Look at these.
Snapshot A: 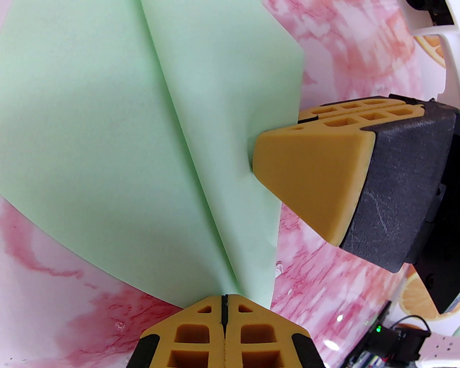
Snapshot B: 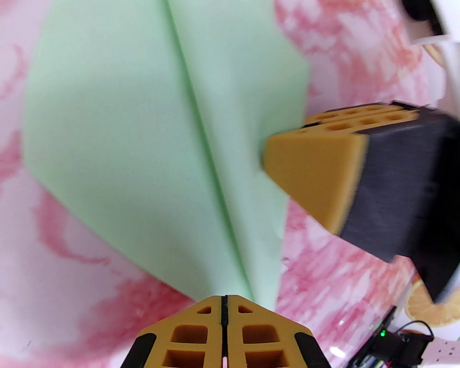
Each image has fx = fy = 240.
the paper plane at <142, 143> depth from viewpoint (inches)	3.0
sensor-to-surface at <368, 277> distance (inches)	8.1
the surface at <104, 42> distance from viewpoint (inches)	2.4
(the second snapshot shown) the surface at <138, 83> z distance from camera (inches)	2.8
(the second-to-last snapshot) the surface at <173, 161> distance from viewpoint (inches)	2.9
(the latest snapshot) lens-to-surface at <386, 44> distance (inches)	7.1
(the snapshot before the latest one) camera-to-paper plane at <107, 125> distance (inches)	2.4
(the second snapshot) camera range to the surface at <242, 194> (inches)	3.8
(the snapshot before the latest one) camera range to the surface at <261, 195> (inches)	3.7
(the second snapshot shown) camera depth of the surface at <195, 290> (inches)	3.7
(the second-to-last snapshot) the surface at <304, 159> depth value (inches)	2.7
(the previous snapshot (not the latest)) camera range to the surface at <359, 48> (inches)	5.5
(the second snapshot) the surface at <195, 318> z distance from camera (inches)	2.8
